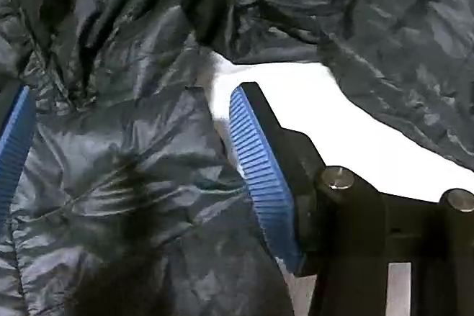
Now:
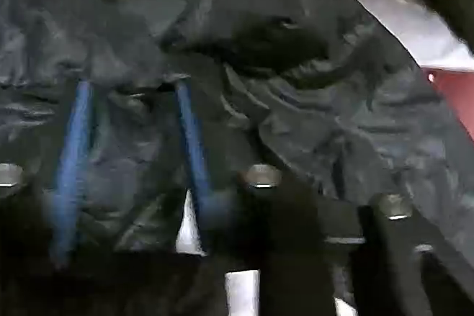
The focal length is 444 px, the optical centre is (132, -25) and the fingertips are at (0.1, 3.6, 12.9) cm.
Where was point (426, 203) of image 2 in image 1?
[459, 18]
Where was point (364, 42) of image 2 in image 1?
out of view
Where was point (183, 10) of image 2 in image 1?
out of view
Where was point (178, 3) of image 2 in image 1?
out of view
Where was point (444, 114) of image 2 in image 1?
out of view
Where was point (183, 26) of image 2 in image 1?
out of view
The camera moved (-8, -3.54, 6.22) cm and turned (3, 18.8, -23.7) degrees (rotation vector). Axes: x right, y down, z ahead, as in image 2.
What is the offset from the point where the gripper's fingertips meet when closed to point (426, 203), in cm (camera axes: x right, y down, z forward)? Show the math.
In image 1: (459, 18)
Lens distortion: too large to triangulate
Depth by eye ≈ 19.0 cm
Right of the camera ≈ 17.0 cm
Down from the camera ≈ 13.2 cm
From the fingertips = (right, down, depth) − fingertips = (17.0, 13.2, 19.0) − (0.1, 3.6, 12.9) = (16.9, 9.6, 6.1) cm
Between the fingers? no
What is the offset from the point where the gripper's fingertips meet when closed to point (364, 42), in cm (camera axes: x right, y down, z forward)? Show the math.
In image 1: out of view, so can't triangulate
Depth by eye ≈ 22.8 cm
Right of the camera ≈ 13.3 cm
Down from the camera ≈ 3.8 cm
From the fingertips = (right, down, depth) − fingertips = (13.3, 3.8, 22.8) − (0.1, 3.6, 12.9) = (13.2, 0.2, 9.9) cm
Between the fingers? no
